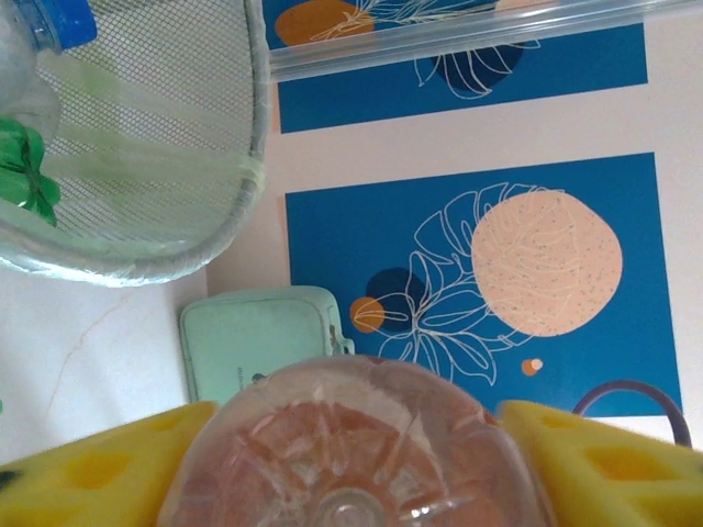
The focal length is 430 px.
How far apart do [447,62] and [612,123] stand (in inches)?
11.30

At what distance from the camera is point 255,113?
26.1 cm

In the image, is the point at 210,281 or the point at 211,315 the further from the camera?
the point at 210,281

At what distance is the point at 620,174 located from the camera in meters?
0.69

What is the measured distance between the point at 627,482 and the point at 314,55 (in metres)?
0.81

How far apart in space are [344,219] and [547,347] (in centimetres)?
40.1

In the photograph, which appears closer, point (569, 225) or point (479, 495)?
point (479, 495)

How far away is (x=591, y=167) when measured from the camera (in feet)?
2.28

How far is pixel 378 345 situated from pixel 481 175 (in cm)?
33.9

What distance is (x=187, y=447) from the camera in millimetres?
74

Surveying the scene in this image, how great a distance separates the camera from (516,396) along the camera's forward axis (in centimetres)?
70.5

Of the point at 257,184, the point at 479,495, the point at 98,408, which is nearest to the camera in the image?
the point at 479,495

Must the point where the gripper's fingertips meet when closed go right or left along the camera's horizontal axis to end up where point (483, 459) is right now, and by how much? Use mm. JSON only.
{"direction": "right", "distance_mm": 20}

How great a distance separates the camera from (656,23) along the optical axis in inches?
26.66

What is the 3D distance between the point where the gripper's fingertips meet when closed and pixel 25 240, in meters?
0.09

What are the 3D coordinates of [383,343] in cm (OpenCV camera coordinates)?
(5.5, 13.8, 74.6)

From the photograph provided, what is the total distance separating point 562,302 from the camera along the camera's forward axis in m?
0.70

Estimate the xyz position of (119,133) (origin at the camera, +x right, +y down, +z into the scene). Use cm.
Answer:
(-14.4, -8.0, 26.4)

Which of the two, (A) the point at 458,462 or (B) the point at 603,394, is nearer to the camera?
(A) the point at 458,462

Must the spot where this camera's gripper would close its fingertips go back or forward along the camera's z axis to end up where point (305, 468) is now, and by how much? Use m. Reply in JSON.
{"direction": "back", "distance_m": 0.025}

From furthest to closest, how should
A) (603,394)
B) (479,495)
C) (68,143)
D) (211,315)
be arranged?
1. (603,394)
2. (211,315)
3. (68,143)
4. (479,495)

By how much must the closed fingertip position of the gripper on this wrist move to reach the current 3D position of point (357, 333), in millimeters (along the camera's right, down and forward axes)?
(8, 88, 660)

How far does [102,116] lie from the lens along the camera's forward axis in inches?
10.58

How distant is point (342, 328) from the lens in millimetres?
758

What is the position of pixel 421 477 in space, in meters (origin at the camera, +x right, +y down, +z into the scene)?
(0.011, 0.033, 0.067)

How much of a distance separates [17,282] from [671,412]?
2.869ft

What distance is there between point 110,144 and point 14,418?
0.940 ft
